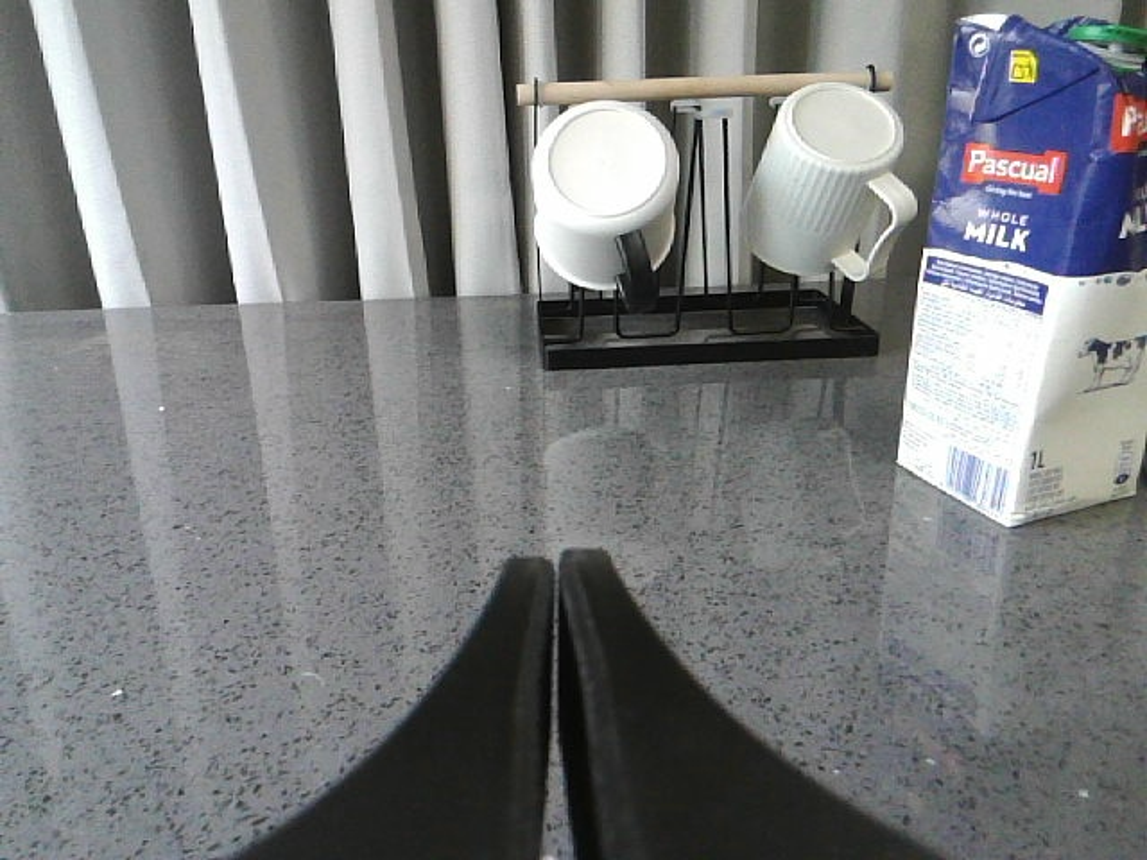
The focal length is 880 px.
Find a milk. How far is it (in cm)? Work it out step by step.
Pixel: (1034, 269)
Opposite edges: (1012, 526), (1071, 37)
Apparent size = sqrt((1071 - 1012)^2 + (526 - 37)^2) = 493 px
Physical size ≈ 19.3 cm
Distance from the camera = focal length * physical size / apparent size = 880 * 19.3 / 493 = 34.5 cm
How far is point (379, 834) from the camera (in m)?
0.061
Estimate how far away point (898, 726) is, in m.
0.269
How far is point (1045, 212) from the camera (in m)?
0.340
